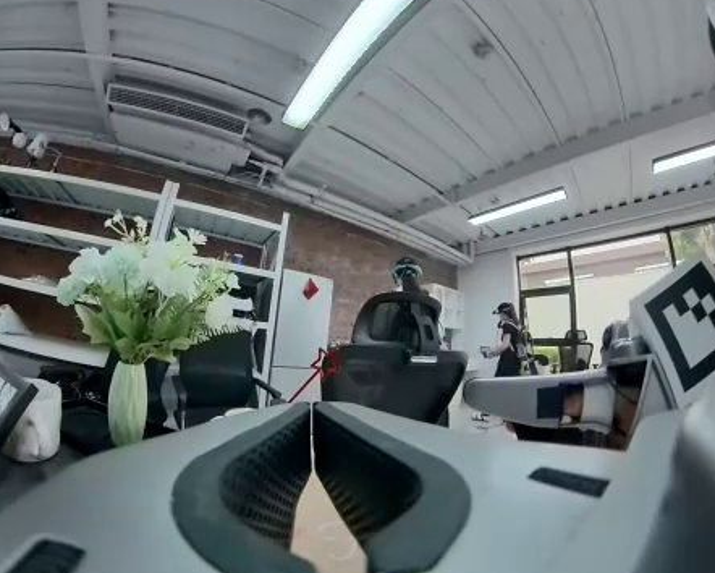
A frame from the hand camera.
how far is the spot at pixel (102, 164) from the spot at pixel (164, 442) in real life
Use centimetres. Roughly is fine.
Estimated: 306 cm.

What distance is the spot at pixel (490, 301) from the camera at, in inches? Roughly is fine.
I'd say 166 in.

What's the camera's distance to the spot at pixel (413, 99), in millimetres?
1738 mm, roughly.

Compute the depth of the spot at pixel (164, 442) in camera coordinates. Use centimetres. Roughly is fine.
It's about 6 cm away.

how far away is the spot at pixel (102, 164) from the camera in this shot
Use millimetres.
The camera is 1452 mm from the spot at pixel (102, 164).

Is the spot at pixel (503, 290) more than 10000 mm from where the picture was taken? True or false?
false

